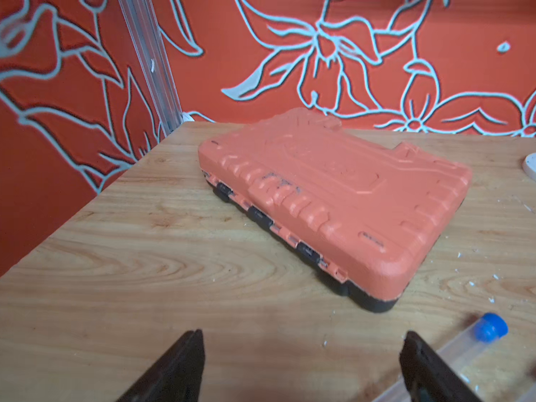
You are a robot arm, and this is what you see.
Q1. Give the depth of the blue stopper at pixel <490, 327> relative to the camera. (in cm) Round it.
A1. Estimated at 17 centimetres.

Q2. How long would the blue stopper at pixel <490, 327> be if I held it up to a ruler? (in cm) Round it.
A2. I'd guess 2 centimetres.

